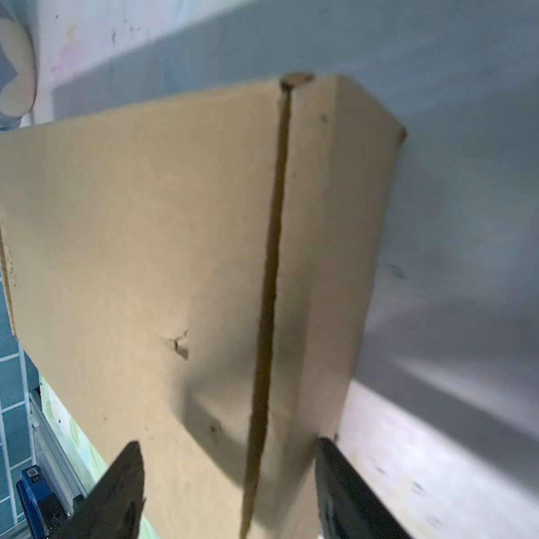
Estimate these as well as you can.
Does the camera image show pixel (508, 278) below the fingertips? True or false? false
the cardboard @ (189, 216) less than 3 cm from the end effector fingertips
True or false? false
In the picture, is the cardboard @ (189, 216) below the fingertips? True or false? false
